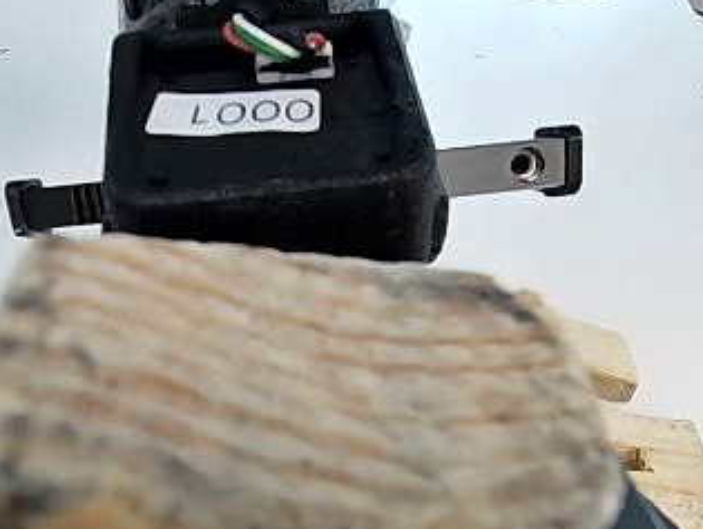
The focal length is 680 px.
Q1. What distance is point column 425, row 409 from the camera at?
1. 0.026 meters
2. 0.016 meters
3. 0.040 meters
4. 0.063 meters
A1. 4

Q2. Camera-wise, point column 1, row 18 or point column 550, row 463, which is closer?
1. point column 1, row 18
2. point column 550, row 463
A2. 2

Q3. Point column 425, row 469 is how far from point column 1, row 18?
1. 0.273 meters
2. 0.540 meters
A3. 2

Q4. Out of point column 547, row 177 and point column 237, row 349, which one is the farther away?
1. point column 547, row 177
2. point column 237, row 349
A4. 1

Q5. How far is point column 425, row 469 from where the picture was taken?
1. 0.014 meters
2. 0.059 meters
3. 0.124 meters
4. 0.028 meters
A5. 2

Q6. Is the gap between the camera and point column 206, row 378 smaller than 0.02 meters?
1. No
2. Yes
A6. 1

Q7. Let me check the distance from point column 550, row 463 to point column 206, row 378.
1. 0.033 meters
2. 0.051 meters
A7. 1

Q8. Measure how far point column 547, row 177 and point column 237, row 349 are from each other.
1. 0.110 meters
2. 0.063 meters
A8. 1

